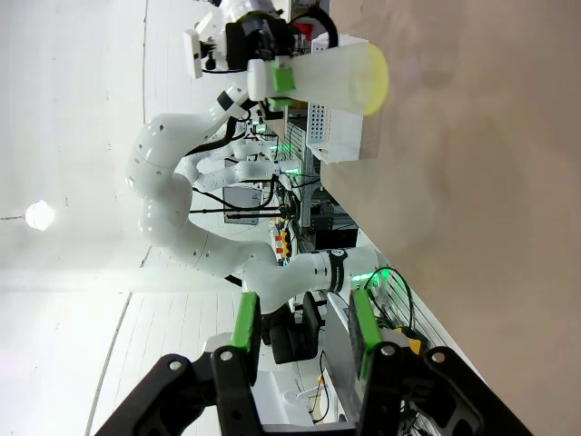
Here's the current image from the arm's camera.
<question>distance camera the flask at x=331, y=76
Give it in cm.</question>
<answer>39</answer>
<question>distance camera pixel x=156, y=97
Give it in cm.</question>
<answer>419</answer>
<question>distance camera pixel x=45, y=365
Give it in cm.</question>
<answer>231</answer>
<question>distance camera pixel x=86, y=273
Give it in cm.</question>
<answer>369</answer>
<question>distance camera pixel x=63, y=170
Give it in cm.</question>
<answer>403</answer>
<question>distance camera pixel x=93, y=292
Give it in cm.</question>
<answer>338</answer>
<question>From where the camera stands, is pixel x=241, y=376 or pixel x=32, y=203 closer?</question>
<answer>pixel x=241, y=376</answer>
